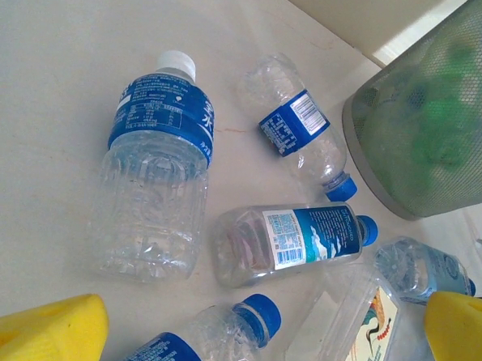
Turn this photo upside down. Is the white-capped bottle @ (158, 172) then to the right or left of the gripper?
Right
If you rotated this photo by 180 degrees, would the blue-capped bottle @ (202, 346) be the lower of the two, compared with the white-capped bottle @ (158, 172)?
No
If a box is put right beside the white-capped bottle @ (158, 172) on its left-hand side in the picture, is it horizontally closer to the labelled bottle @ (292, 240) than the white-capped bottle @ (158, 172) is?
No
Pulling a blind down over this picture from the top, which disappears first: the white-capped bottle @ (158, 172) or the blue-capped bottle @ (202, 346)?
The white-capped bottle
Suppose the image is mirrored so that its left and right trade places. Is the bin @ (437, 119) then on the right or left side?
Left
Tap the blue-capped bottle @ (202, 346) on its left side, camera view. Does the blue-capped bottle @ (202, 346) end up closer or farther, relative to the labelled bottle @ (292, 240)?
Closer
